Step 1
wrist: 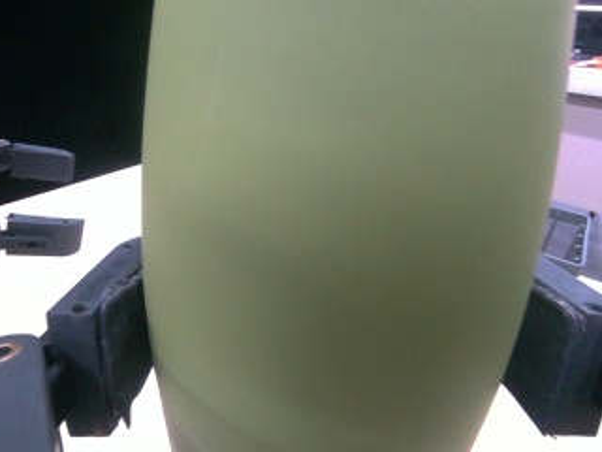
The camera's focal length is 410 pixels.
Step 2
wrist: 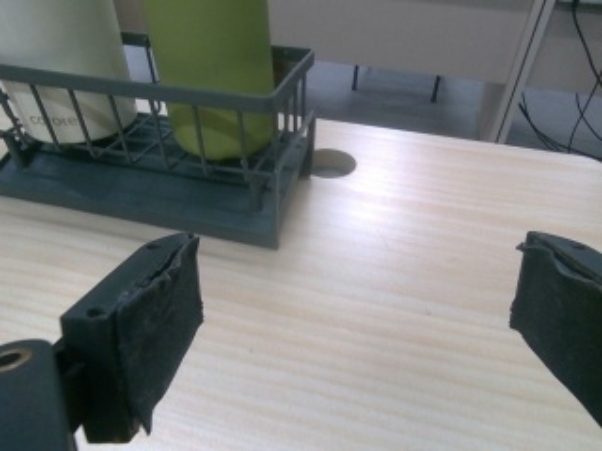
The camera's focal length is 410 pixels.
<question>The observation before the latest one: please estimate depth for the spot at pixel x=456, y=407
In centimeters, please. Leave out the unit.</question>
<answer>6.9</answer>
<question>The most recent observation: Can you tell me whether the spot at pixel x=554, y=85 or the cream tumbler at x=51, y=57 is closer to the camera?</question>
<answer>cream tumbler at x=51, y=57</answer>
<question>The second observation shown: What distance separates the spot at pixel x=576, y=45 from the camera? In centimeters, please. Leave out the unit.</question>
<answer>123.8</answer>
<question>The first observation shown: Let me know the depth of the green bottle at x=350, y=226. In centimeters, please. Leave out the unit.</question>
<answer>5.3</answer>
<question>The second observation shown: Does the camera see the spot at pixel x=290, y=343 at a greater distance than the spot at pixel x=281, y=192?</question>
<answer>Nope</answer>
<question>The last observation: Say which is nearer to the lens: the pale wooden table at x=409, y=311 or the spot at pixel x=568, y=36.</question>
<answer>pale wooden table at x=409, y=311</answer>
